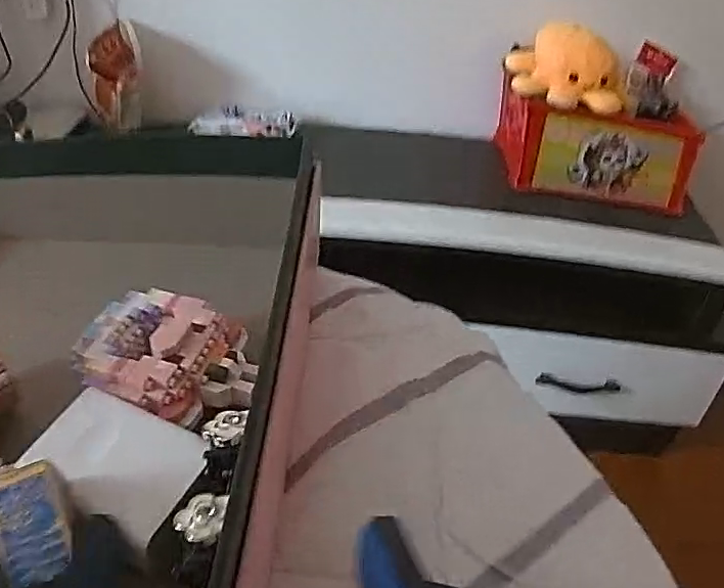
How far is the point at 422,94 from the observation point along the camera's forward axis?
114.1 cm

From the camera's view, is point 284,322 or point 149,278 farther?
point 149,278

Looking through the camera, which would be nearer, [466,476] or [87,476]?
[87,476]

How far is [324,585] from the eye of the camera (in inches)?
6.27

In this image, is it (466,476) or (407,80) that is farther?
(407,80)

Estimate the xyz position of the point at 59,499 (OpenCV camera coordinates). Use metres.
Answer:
(-0.072, 0.049, 0.133)

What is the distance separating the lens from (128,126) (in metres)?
1.081

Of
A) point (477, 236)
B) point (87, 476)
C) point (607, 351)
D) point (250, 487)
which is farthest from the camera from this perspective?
point (607, 351)

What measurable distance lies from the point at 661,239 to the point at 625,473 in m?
0.443

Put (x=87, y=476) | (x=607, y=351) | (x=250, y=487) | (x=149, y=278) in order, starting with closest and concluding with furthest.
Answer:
(x=250, y=487), (x=87, y=476), (x=149, y=278), (x=607, y=351)

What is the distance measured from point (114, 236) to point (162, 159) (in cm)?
4.7

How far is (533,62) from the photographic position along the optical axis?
95.1cm

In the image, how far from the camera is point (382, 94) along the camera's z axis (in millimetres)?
1145

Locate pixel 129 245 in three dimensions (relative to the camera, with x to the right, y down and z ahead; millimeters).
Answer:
(-106, -24, 276)

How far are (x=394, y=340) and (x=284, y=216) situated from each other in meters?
0.073

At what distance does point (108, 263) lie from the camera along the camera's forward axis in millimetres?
265

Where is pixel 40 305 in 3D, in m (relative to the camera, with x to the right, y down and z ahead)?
(-0.134, 0.002, 0.242)

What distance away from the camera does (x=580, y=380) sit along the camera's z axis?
3.344ft

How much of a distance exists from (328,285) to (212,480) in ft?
0.405

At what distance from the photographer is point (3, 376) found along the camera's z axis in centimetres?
17.3

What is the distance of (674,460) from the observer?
112.1 centimetres

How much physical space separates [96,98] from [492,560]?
120.5 centimetres

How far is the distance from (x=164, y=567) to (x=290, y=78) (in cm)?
109.7
